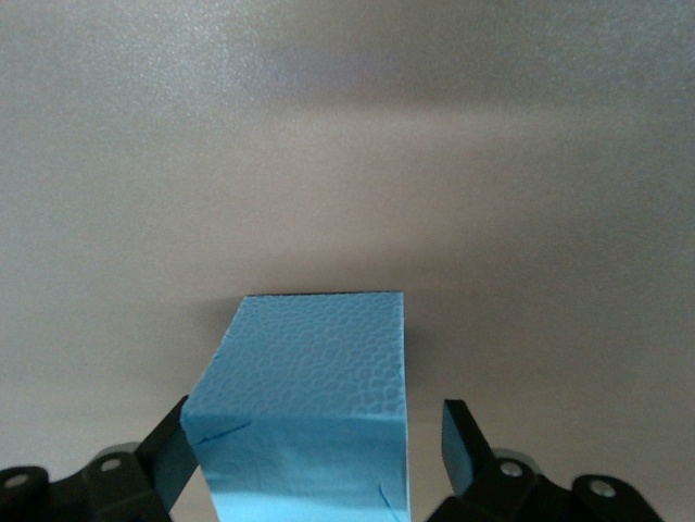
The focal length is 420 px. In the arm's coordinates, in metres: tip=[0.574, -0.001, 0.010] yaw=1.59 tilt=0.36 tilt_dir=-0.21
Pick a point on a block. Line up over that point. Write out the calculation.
Block: pixel (316, 360)
Spot straight below the gripper: (327, 407)
Offset right in the image: about 0.003 m
Offset up in the image: about 0.053 m
Image right, in the arm's axes = (cos(yaw), sin(yaw)) = (cos(1.59), sin(1.59)) = (-0.019, 1.000)
Image up, in the arm's axes = (-sin(yaw), cos(yaw)) = (-1.000, -0.019)
Move = offset right * image right + offset up * image up = 0.003 * (-0.019, 1.000) + 0.053 * (-1.000, -0.019) = (-0.053, 0.002) m
Goal = tip + move = (0.574, -0.001) + (-0.053, 0.002) = (0.521, 0.001) m
Distance to move = sqrt((-0.053)^2 + 0.002^2) = 0.053 m
Lined up to begin with (within 0.02 m)? 0.053 >= 0.02, so no
